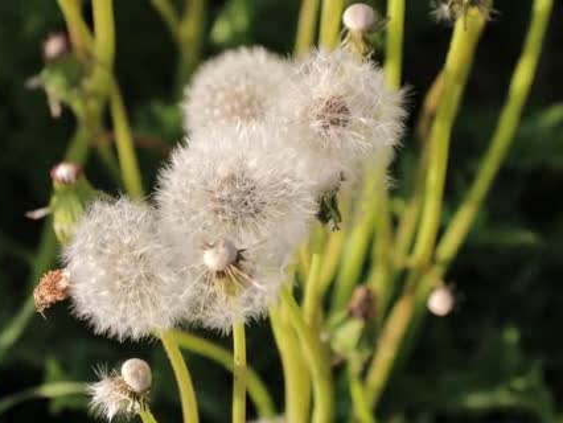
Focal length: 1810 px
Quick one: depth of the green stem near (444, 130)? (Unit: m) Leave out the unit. 0.519
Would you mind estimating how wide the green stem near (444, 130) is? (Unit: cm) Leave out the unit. 0.5
